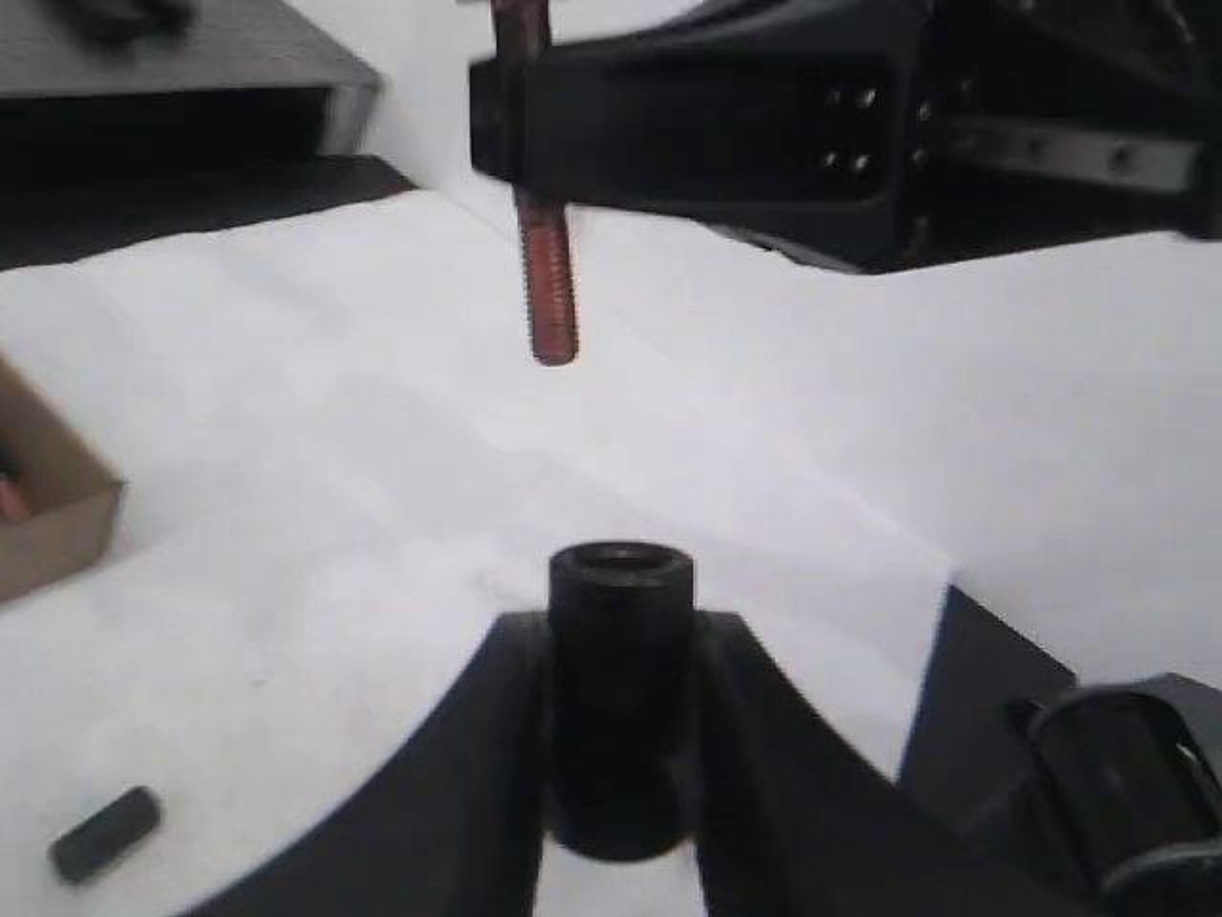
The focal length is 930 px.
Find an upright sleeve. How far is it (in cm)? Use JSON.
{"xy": [621, 709], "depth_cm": 10.3}
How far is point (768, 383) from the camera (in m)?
0.810
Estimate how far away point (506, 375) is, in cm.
69.7
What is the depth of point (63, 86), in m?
0.610
